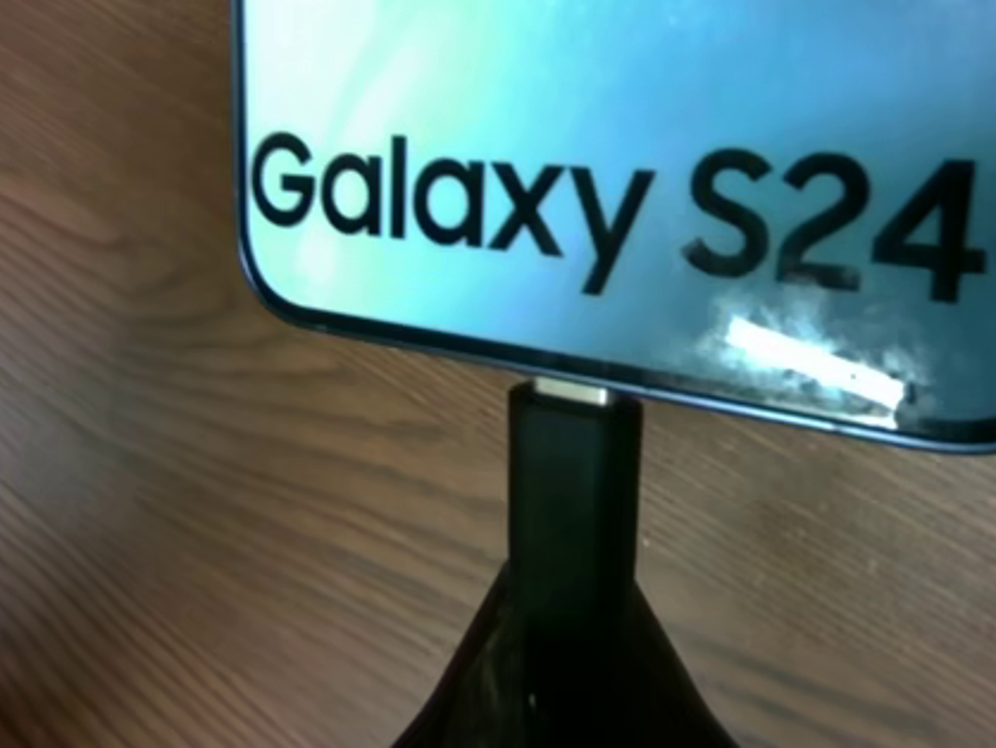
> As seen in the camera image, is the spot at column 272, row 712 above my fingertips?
no
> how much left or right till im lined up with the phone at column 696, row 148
right: 0.9 cm
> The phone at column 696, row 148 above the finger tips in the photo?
yes
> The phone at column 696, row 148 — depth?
about 5.8 cm
